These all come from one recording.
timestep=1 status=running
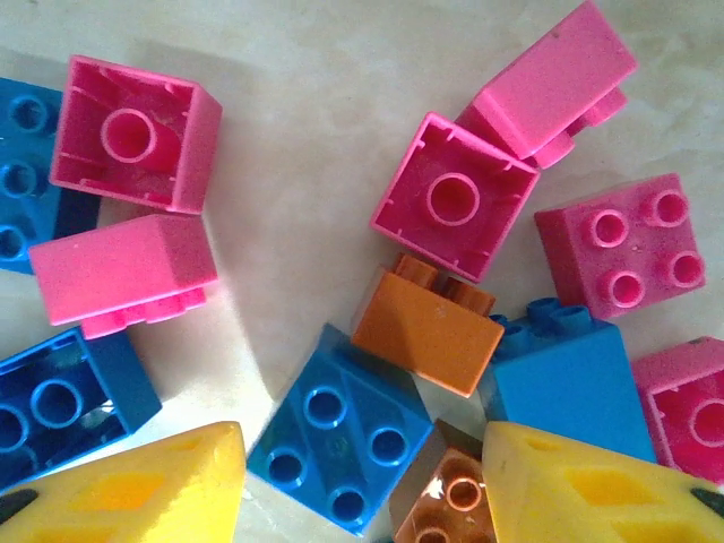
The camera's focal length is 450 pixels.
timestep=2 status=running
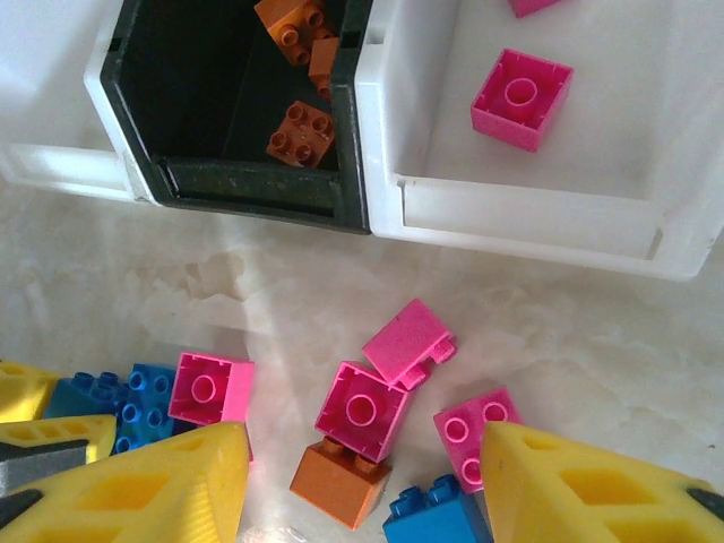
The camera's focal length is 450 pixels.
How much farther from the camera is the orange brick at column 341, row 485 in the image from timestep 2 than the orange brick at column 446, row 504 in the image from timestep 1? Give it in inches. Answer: 2.1in
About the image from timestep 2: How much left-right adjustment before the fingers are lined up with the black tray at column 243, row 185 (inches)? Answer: 2.2in to the left
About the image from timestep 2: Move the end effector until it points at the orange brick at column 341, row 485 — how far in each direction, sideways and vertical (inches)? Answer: 0.3in to the left, then 3.0in down
